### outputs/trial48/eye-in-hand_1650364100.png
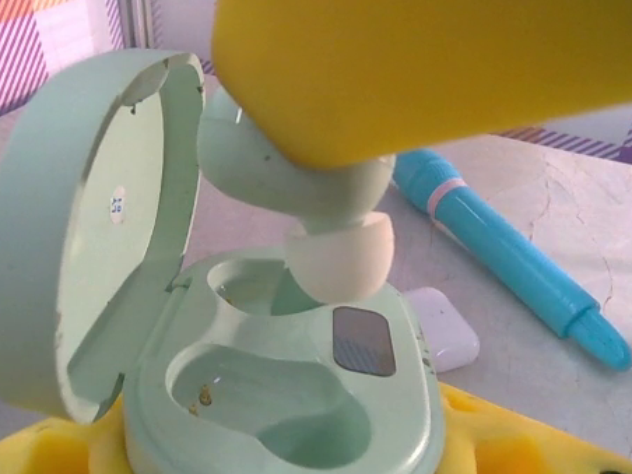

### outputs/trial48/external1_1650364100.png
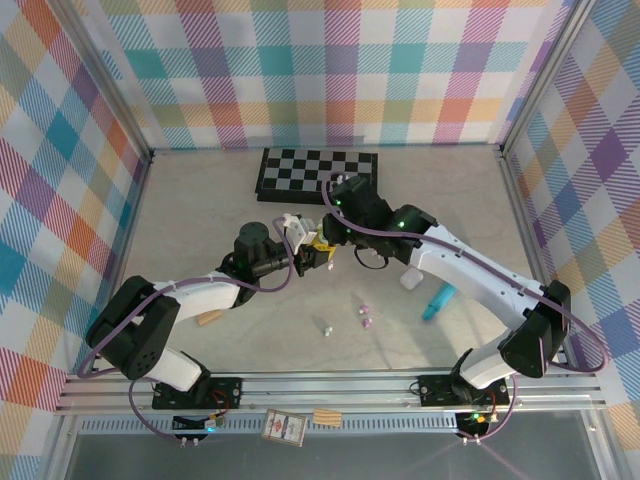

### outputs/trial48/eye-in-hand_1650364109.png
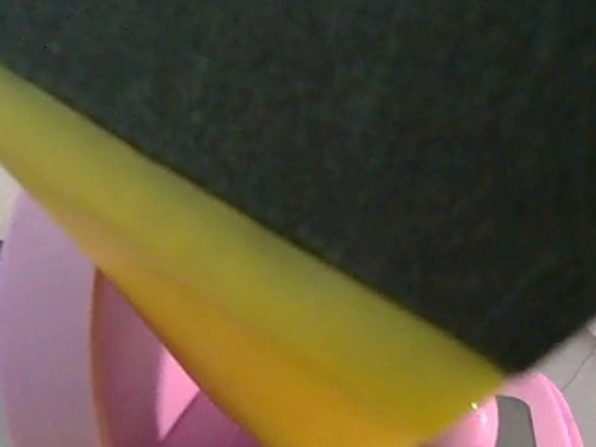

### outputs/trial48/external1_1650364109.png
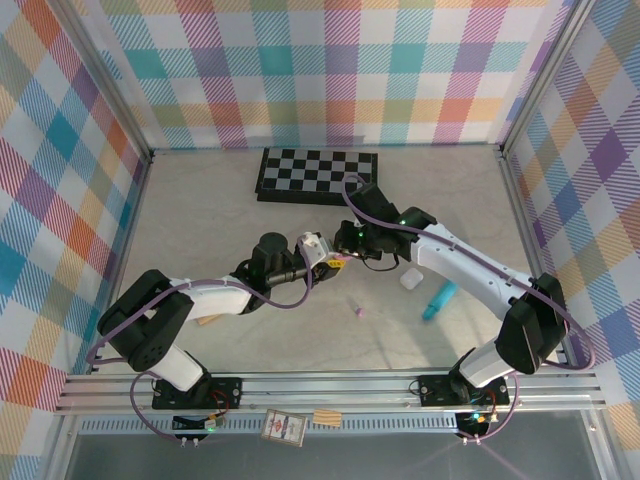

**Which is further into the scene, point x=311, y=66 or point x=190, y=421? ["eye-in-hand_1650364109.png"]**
Point x=190, y=421 is farther.

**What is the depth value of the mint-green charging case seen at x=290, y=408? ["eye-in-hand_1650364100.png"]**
Looks like 7.0 centimeters.

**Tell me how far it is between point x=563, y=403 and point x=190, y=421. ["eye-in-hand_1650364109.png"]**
Just about 4.5 centimeters.

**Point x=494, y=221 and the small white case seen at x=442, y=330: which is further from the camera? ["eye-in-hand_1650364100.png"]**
I'd go with point x=494, y=221.

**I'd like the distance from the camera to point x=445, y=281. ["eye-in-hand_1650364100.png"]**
Point x=445, y=281 sits about 40.3 centimeters away.

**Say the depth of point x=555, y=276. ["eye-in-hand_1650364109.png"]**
Roughly 2.6 centimeters.

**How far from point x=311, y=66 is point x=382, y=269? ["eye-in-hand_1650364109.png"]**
Looks like 0.8 centimeters.

